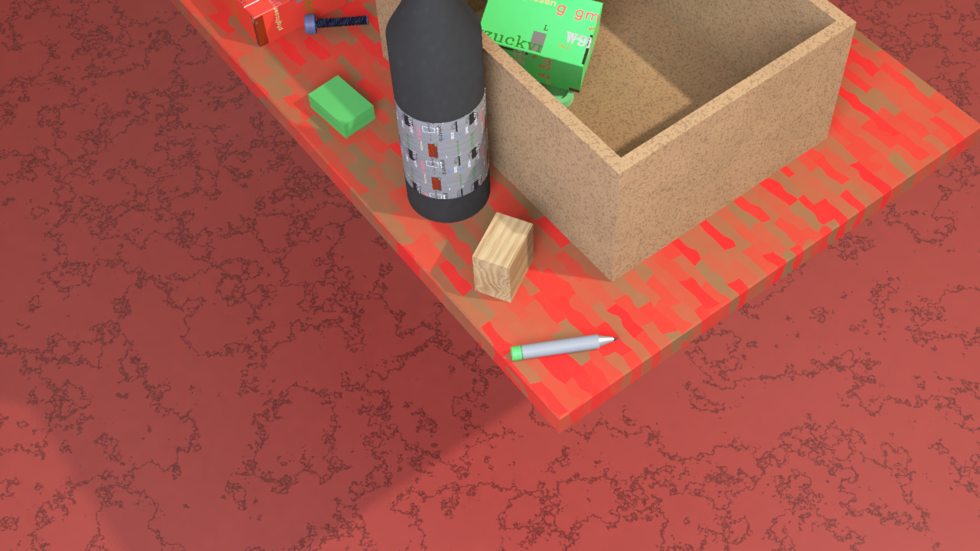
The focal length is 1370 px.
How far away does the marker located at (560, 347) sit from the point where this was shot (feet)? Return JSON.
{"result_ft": 4.3}

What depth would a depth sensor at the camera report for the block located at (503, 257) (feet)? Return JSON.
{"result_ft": 4.3}

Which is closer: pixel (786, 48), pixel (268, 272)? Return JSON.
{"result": "pixel (786, 48)"}

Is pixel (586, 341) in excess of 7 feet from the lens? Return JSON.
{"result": false}

